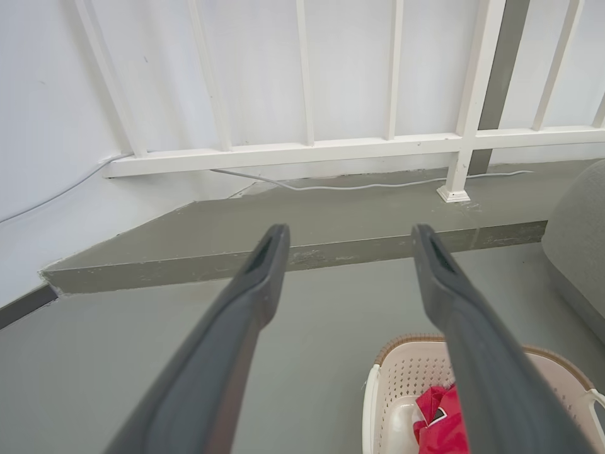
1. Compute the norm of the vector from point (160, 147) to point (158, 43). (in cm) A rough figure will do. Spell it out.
Twenty-four centimetres
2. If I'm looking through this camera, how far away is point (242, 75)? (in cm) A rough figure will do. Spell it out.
Eighty-five centimetres
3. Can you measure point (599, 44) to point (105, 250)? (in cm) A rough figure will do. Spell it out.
One hundred thirty-seven centimetres
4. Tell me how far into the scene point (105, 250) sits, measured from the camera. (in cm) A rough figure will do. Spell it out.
Seventy-nine centimetres
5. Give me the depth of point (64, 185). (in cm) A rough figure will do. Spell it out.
Sixty-nine centimetres
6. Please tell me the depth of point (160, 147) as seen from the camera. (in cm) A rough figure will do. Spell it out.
Eighty centimetres
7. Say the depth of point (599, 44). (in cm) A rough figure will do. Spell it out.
Sixty-nine centimetres
